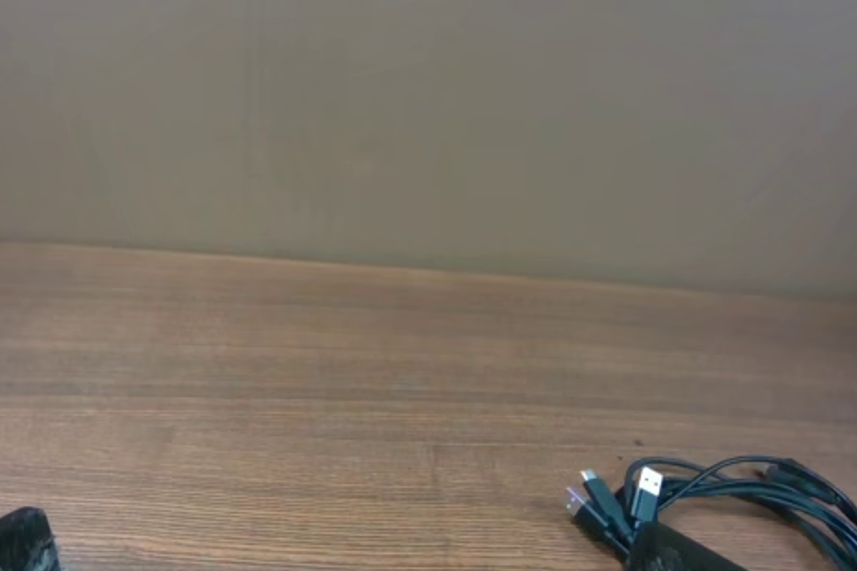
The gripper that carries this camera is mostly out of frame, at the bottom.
Question: Does the TCP fall short of the silvery plug seen at (645, 488) after 30cm along its heading? (Y/N)
Answer: N

Question: how much to nudge the hand left or right for the silvery plug seen at (645, 488)
Answer: 16.0cm right, approximately.

